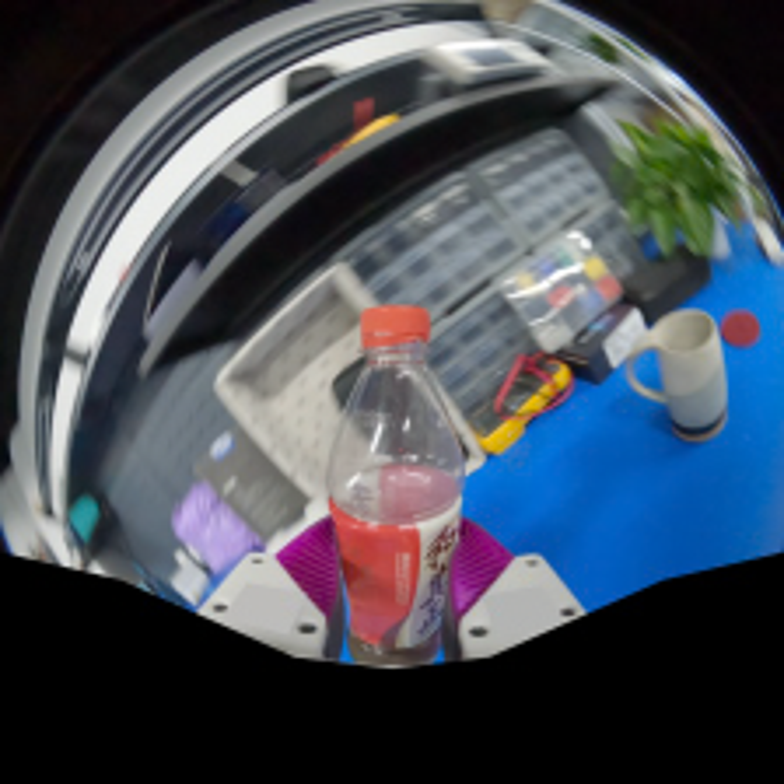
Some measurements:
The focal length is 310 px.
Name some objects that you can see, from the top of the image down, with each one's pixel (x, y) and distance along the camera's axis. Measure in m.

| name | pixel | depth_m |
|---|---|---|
| small black box | [610, 337] | 0.349 |
| white plastic basket | [278, 386] | 0.474 |
| yellow multimeter | [530, 393] | 0.413 |
| small black box | [232, 467] | 0.462 |
| purple cloth | [204, 519] | 0.478 |

